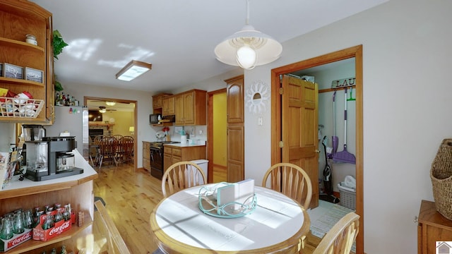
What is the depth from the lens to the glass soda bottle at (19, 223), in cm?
122.5
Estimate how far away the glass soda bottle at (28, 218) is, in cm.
127.9
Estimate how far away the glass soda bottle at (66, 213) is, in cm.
140.0
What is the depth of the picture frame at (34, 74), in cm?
145.7
